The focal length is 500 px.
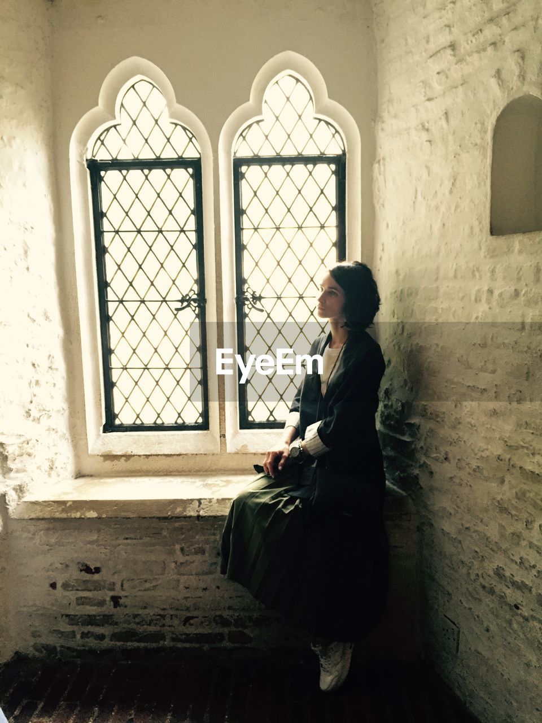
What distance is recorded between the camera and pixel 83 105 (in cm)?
303

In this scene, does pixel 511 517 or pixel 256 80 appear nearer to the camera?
pixel 511 517

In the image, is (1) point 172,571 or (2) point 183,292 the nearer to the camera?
(1) point 172,571

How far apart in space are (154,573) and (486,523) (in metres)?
1.75

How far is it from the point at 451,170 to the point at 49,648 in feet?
10.8

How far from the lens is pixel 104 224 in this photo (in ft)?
10.7

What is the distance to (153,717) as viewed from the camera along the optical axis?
2.34 meters

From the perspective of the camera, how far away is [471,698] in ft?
7.50

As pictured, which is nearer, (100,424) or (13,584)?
(13,584)

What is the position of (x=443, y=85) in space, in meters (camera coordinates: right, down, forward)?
(0.81, -1.29, 2.33)

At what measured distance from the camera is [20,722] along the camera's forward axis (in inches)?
92.1

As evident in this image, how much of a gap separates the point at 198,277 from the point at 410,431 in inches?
63.7

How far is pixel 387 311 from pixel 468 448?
3.20 ft

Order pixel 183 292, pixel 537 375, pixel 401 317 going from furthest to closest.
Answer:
pixel 183 292, pixel 401 317, pixel 537 375

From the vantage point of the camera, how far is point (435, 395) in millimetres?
2455

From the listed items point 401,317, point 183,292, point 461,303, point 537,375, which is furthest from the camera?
point 183,292

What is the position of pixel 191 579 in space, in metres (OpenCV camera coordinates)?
(-0.44, 1.20, 2.75)

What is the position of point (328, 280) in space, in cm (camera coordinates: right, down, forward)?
(28, -40, 245)

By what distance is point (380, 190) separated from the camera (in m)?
2.95

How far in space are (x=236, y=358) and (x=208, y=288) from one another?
48cm

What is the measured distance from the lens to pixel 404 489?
9.04ft

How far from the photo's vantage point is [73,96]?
3.02m

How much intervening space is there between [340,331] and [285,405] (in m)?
0.98
